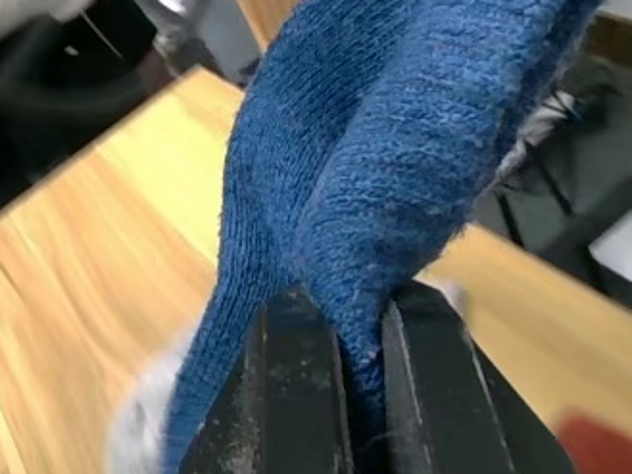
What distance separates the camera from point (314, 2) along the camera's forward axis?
105 mm

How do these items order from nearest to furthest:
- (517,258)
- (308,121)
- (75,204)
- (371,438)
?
(371,438) < (308,121) < (517,258) < (75,204)

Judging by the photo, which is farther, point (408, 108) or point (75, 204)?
point (75, 204)

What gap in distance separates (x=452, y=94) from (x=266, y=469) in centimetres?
4.6

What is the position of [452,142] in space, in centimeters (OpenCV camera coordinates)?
(1.5, -1.0, 8.3)

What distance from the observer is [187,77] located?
59.8cm

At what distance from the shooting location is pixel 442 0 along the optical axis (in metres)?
0.090

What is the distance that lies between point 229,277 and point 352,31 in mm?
39

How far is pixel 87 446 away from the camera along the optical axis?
362 mm

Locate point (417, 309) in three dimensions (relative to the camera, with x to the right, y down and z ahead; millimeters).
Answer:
(11, 8, 83)

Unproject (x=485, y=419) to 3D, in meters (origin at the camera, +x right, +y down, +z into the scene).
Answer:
(0.015, 0.016, 0.067)

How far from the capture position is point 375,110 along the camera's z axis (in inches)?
3.54

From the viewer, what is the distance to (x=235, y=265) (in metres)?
0.110

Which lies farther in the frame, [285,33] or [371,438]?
[285,33]

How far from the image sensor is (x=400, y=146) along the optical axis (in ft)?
0.276

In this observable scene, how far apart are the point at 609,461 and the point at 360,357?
0.681 ft

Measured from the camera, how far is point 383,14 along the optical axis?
0.324ft

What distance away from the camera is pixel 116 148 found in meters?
0.561

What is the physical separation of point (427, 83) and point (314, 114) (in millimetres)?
23

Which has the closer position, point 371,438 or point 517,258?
point 371,438

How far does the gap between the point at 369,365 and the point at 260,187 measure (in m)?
0.037

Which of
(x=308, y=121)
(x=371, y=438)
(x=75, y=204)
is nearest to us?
(x=371, y=438)

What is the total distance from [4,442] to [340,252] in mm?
359
